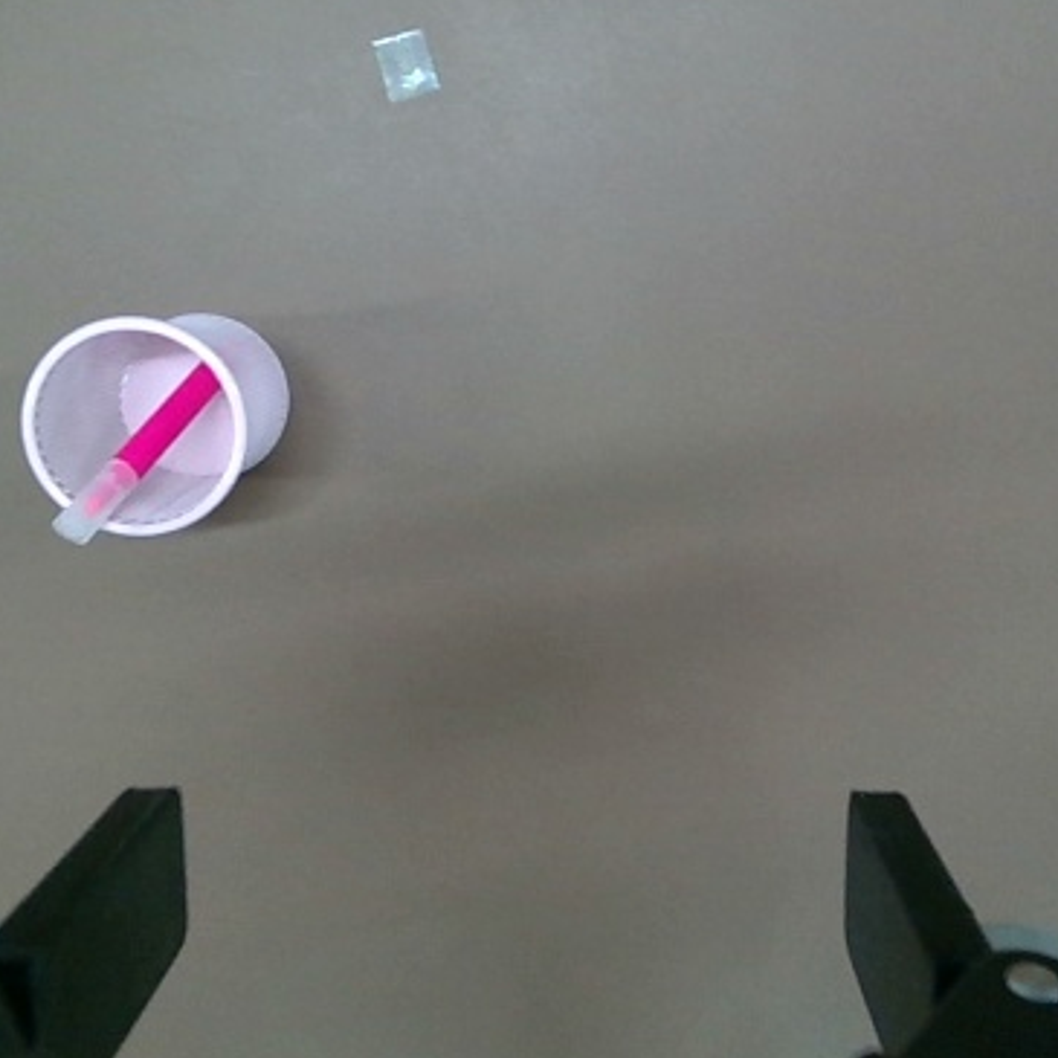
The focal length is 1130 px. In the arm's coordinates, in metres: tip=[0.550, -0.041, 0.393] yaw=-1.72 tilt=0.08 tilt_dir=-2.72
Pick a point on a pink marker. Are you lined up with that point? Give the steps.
Pink marker: at (97, 502)
Going straight down, the gripper lands at: (537, 397)
Gap right in the picture ≈ -0.179 m
Gap up in the picture ≈ -0.024 m
Picture right, in the arm's axes = (cos(yaw), sin(yaw)) = (cos(-1.72), sin(-1.72)) = (-0.149, -0.989)
Picture up, in the arm's axes = (-sin(yaw), cos(yaw)) = (0.989, -0.149)
Move = gap right * picture right + gap up * picture up = -0.179 * (-0.149, -0.989) + (-0.024) * (0.989, -0.149) = (0.003, 0.181) m
Goal = tip + move = (0.550, -0.041) + (0.003, 0.181) = (0.553, 0.140) m
Length of the move = sqrt(0.003^2 + 0.181^2) = 0.181 m
Lined up (within 0.02 m)? 0.181 >= 0.02, so no
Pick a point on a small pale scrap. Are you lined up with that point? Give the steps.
Small pale scrap: at (404, 59)
Going straight down, the gripper lands at: (537, 397)
Gap right in the picture ≈ -0.060 m
Gap up in the picture ≈ 0.162 m
Picture right, in the arm's axes = (cos(yaw), sin(yaw)) = (cos(-1.72), sin(-1.72)) = (-0.149, -0.989)
Picture up, in the arm's axes = (-sin(yaw), cos(yaw)) = (0.989, -0.149)
Move = gap right * picture right + gap up * picture up = -0.060 * (-0.149, -0.989) + 0.162 * (0.989, -0.149) = (0.169, 0.035) m
Goal = tip + move = (0.550, -0.041) + (0.169, 0.035) = (0.719, -0.006) m
Length of the move = sqrt(0.169^2 + 0.035^2) = 0.173 m
Lined up (within 0.02 m)? 0.173 >= 0.02, so no
